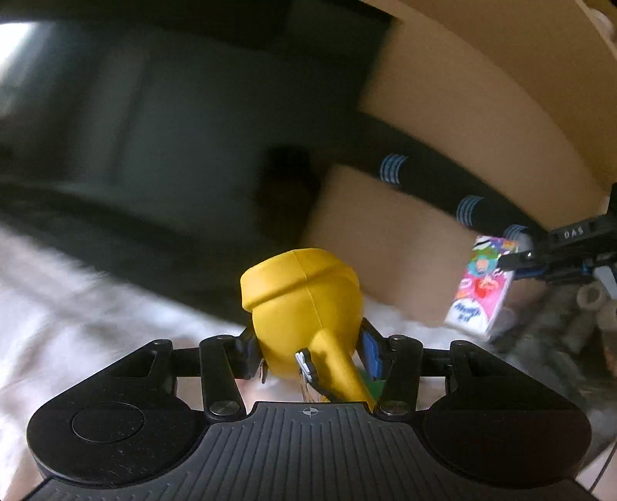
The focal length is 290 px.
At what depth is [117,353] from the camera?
25.6 centimetres

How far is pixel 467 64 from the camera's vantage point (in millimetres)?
351

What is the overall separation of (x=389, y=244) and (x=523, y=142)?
0.335m

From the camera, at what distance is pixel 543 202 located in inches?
17.61

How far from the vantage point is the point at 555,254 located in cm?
19.1

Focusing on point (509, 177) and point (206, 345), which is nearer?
point (206, 345)

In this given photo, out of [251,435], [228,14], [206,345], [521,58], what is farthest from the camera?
[521,58]

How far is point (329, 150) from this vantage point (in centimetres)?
39.0

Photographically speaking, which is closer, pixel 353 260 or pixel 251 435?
pixel 251 435

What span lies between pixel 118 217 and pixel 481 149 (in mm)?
547

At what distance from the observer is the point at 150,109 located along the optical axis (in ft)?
0.830

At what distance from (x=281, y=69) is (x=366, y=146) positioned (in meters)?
0.164

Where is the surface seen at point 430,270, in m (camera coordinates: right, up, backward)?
(0.220, -0.030, -0.500)

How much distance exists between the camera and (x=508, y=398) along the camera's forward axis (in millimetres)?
55

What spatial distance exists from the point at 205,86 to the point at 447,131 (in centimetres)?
35.8

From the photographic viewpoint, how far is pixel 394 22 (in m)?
0.326

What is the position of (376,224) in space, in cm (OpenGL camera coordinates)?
(10.5, 4.8, -45.6)

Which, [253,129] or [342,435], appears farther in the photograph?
[253,129]

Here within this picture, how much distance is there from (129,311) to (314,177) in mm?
323

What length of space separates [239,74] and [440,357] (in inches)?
13.62

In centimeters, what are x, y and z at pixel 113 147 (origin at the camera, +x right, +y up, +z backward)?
(-22.1, 12.0, -25.3)

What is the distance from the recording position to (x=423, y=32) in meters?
0.332

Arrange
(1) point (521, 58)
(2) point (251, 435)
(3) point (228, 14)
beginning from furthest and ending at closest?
1. (1) point (521, 58)
2. (3) point (228, 14)
3. (2) point (251, 435)
